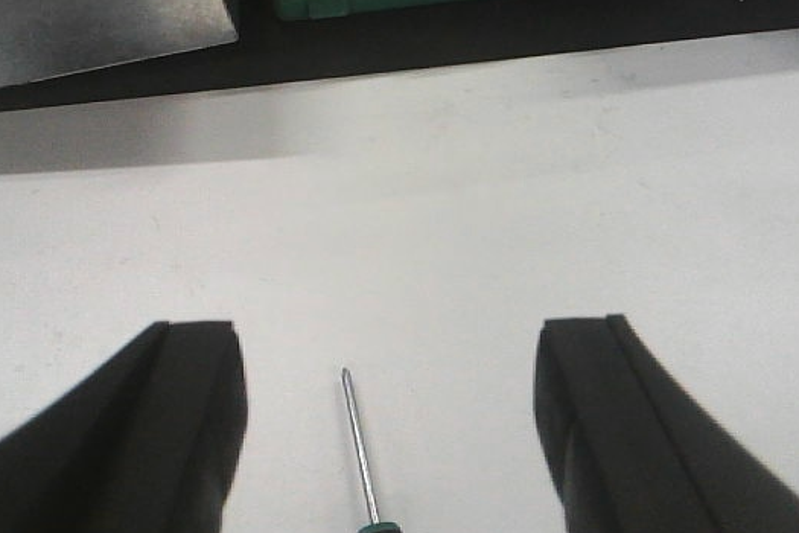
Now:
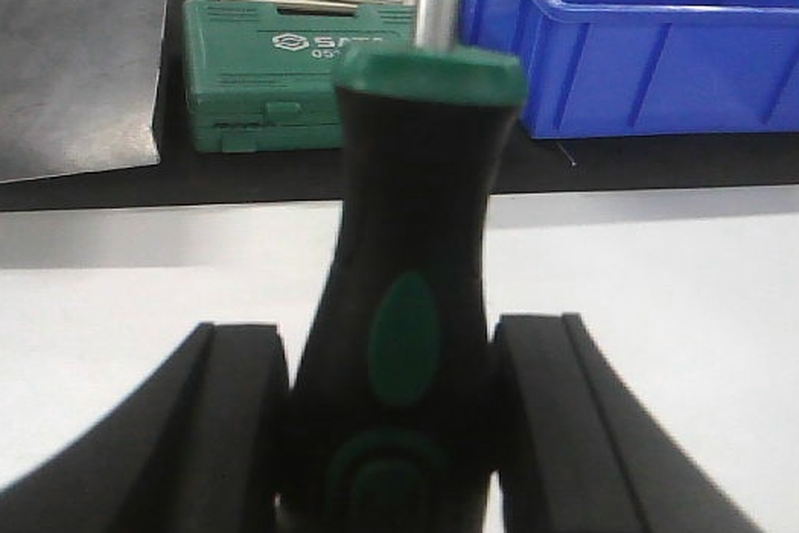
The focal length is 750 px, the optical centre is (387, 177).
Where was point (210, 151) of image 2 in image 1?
[296, 19]
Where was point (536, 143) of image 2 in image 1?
out of view
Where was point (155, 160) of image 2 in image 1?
[233, 37]
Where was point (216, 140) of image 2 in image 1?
[302, 5]
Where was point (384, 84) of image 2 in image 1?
moved
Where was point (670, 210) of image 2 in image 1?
out of view
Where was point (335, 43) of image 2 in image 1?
out of view
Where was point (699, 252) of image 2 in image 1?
out of view
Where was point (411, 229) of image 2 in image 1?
moved
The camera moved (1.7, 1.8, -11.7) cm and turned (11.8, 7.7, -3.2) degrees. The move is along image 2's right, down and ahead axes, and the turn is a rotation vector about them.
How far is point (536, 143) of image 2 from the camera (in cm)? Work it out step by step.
Match in image 1: out of view, so can't triangulate
Depth ≈ 90.6 cm
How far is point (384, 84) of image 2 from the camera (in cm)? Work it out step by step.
Match in image 1: it moved, so can't triangulate
Depth ≈ 9.2 cm
